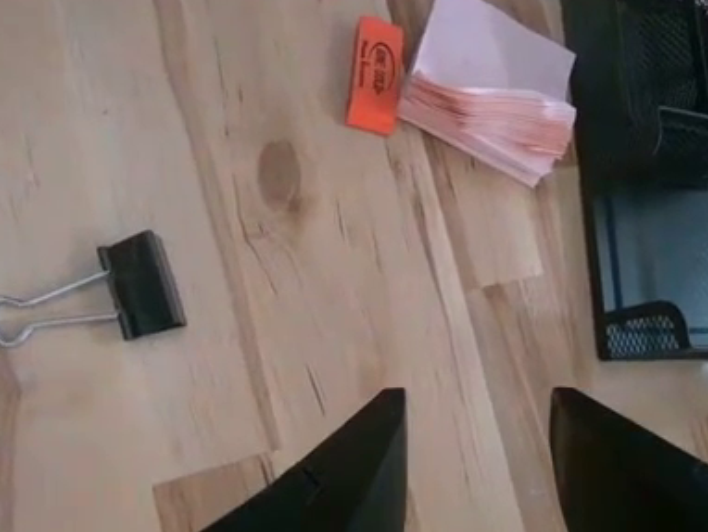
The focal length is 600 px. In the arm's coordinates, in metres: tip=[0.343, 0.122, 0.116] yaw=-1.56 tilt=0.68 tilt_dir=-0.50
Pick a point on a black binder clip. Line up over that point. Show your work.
Black binder clip: pixel (145, 284)
Spot straight below the gripper: (338, 424)
Gap right in the image: about -0.068 m
Gap up in the image: about 0.045 m
Image right, in the arm's axes = (cos(yaw), sin(yaw)) = (cos(-1.56), sin(-1.56)) = (0.011, -1.000)
Image up, in the arm's axes = (-sin(yaw), cos(yaw)) = (1.000, 0.011)
Move = gap right * image right + gap up * image up = -0.068 * (0.011, -1.000) + 0.045 * (1.000, 0.011) = (0.044, 0.068) m
Target = tip + move = (0.343, 0.122) + (0.044, 0.068) = (0.387, 0.190) m
Distance to move = sqrt(0.044^2 + 0.068^2) = 0.081 m
Lined up before moving (within 0.02 m)? 0.081 >= 0.02, so no
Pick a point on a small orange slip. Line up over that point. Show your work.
Small orange slip: pixel (375, 75)
Spot straight below the gripper: (338, 424)
Gap right in the image: about 0.010 m
Gap up in the image: about 0.142 m
Image right, in the arm's axes = (cos(yaw), sin(yaw)) = (cos(-1.56), sin(-1.56)) = (0.011, -1.000)
Image up, in the arm's axes = (-sin(yaw), cos(yaw)) = (1.000, 0.011)
Move = gap right * image right + gap up * image up = 0.010 * (0.011, -1.000) + 0.142 * (1.000, 0.011) = (0.142, -0.008) m
Target = tip + move = (0.343, 0.122) + (0.142, -0.008) = (0.485, 0.114) m
Distance to move = sqrt(0.142^2 + (-0.008)^2) = 0.142 m
Lined up before moving (within 0.02 m)? 0.142 >= 0.02, so no
